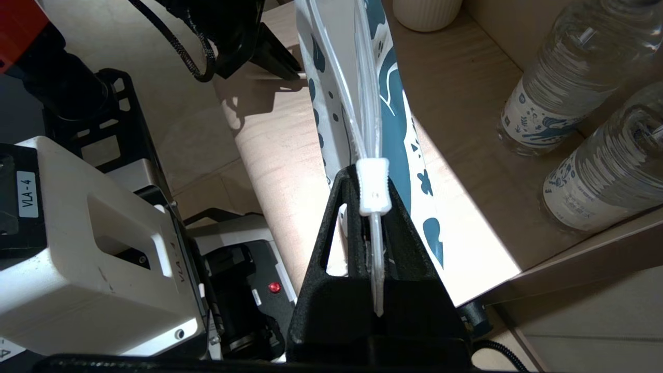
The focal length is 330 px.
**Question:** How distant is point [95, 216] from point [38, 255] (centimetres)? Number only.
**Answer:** 11.8

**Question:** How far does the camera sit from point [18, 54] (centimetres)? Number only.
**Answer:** 42.5

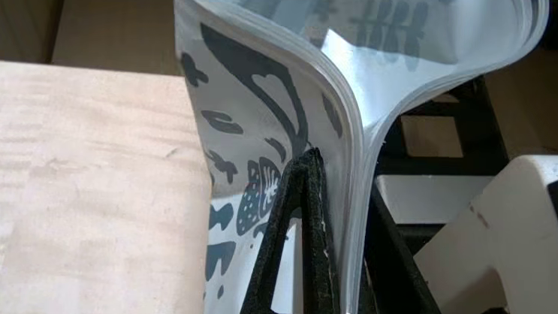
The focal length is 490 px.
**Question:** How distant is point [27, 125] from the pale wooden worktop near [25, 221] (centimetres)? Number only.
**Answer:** 7.3

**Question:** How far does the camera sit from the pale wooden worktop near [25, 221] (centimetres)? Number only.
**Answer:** 29.6

